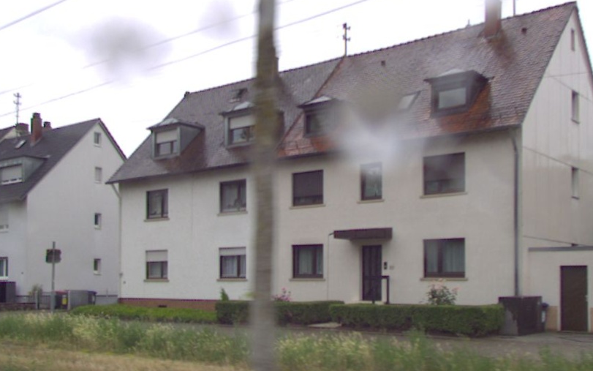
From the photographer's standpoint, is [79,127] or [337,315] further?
[79,127]

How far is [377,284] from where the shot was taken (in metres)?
26.3

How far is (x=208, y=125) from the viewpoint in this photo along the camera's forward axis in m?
35.5

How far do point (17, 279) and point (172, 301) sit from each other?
13.1 m

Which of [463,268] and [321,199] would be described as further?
[321,199]

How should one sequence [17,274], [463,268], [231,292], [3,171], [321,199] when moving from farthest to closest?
[3,171] > [17,274] > [231,292] > [321,199] > [463,268]

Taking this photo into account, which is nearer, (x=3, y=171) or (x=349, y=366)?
(x=349, y=366)

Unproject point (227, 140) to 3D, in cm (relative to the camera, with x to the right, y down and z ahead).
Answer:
(-306, -187, 3221)

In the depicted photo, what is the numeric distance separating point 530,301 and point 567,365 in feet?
41.4

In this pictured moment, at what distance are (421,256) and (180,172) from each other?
12193 millimetres

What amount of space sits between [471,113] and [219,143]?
12195mm

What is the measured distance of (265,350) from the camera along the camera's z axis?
1445cm

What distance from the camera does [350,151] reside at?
27.0 meters

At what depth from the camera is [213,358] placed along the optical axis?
1425cm

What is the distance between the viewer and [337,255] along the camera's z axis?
27297mm

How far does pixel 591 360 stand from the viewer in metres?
10.9

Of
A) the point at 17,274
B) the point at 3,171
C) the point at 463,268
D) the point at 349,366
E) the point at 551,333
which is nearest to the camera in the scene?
the point at 349,366

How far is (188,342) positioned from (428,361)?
5.95 metres

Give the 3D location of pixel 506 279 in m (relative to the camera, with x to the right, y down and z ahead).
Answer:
(6.62, 2.91, 23.27)

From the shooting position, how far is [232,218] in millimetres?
30799

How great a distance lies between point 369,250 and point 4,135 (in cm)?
3446

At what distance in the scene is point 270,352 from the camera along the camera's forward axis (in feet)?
47.2

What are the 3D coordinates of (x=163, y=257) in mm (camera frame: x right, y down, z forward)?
(-6172, 3212, 33309)
